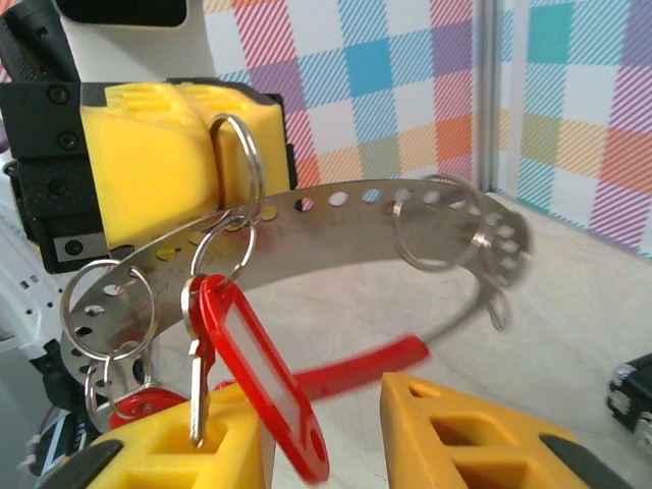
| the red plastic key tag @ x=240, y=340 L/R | Left |
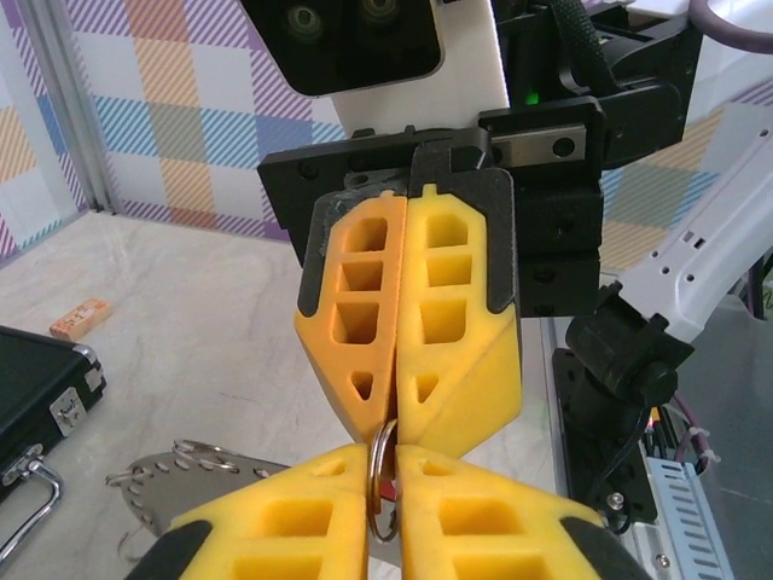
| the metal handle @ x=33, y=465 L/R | Left |
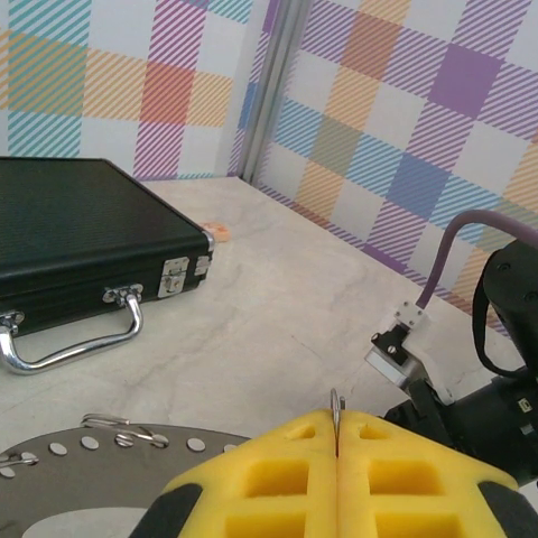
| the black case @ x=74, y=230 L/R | Left |
